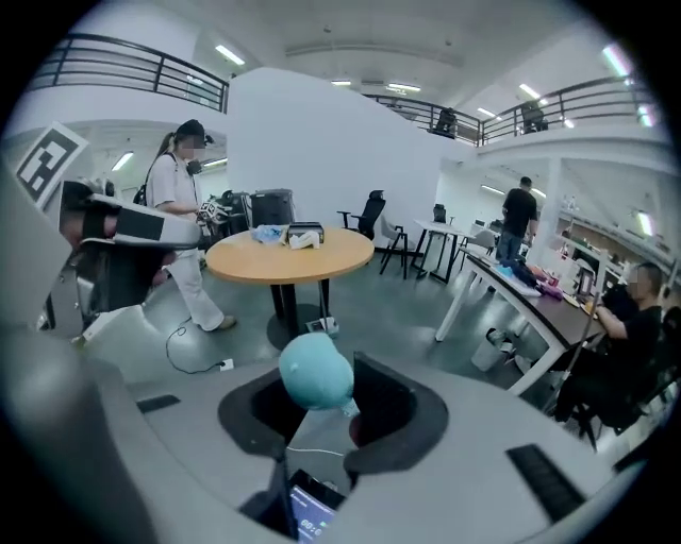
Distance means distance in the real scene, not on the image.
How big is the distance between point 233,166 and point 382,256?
3.019 metres

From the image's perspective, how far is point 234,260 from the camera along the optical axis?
629mm

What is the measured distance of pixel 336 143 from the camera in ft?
6.558

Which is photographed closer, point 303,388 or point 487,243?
point 303,388

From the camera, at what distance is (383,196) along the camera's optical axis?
2.266m

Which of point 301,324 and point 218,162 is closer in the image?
point 301,324

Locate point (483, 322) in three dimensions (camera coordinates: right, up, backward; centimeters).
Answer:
(150.8, -52.6, -133.7)

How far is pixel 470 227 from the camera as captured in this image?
382.7cm

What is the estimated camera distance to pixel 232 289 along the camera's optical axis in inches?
65.06

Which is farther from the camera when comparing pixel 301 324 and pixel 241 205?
pixel 241 205

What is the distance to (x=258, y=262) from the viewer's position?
622mm

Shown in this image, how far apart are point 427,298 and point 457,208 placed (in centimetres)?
356.7

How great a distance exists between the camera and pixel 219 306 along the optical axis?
139.1cm

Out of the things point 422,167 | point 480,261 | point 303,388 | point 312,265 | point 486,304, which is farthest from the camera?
point 422,167

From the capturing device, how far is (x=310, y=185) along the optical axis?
226.5cm

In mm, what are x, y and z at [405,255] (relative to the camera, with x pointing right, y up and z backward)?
(797, 215, -1896)

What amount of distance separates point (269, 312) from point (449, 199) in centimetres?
476.6

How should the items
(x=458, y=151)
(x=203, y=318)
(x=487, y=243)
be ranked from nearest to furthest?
(x=203, y=318)
(x=487, y=243)
(x=458, y=151)

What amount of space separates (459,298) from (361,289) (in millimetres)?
1011

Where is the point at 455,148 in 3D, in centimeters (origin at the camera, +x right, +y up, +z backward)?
(262.5, 286.3, -266.2)

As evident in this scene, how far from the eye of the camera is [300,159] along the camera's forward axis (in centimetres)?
211.8

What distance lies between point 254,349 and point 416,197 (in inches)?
109.63

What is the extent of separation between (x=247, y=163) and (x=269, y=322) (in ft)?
8.513
